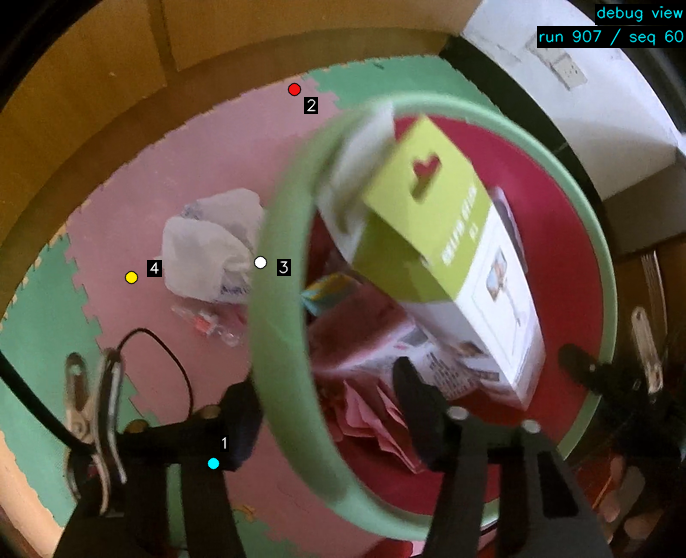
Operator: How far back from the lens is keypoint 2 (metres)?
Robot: 0.385 meters
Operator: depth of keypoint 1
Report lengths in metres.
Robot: 0.053 meters
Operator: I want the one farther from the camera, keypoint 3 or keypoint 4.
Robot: keypoint 4
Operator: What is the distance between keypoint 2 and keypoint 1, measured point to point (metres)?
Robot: 0.544 meters
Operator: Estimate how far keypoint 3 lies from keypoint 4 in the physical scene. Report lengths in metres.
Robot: 0.331 meters
